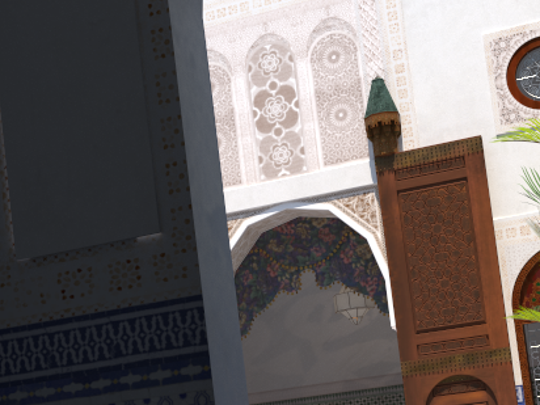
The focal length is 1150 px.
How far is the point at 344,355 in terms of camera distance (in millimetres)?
8733

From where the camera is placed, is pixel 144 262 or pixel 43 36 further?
pixel 43 36

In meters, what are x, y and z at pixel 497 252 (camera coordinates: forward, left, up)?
(6.21, -1.19, -0.27)

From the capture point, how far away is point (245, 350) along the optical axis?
897 centimetres

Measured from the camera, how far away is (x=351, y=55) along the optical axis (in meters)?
6.68

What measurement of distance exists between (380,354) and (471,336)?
2567 millimetres

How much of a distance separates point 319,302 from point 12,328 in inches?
279

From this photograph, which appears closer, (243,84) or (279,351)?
(243,84)

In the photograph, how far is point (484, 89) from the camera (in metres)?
6.43

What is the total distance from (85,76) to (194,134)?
0.28 m

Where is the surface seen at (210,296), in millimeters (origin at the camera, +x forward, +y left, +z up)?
(1620, 84, -133)

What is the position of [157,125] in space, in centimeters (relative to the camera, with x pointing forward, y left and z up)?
(182, 18, 12)

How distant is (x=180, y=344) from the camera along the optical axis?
175 cm

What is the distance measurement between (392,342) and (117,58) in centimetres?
700

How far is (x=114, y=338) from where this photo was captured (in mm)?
1781

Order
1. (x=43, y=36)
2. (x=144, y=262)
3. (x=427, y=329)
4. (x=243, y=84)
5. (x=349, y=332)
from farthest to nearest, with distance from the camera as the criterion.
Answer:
(x=349, y=332) > (x=243, y=84) > (x=427, y=329) > (x=43, y=36) > (x=144, y=262)

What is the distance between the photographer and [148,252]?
1788 mm

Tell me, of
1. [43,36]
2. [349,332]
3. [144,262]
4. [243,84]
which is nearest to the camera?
[144,262]

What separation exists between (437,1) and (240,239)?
1670 mm

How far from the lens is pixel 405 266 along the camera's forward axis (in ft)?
20.7

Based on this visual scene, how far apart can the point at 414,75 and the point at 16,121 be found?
4849 mm

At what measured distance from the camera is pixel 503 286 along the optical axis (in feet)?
20.3

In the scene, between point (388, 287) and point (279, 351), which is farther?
point (279, 351)
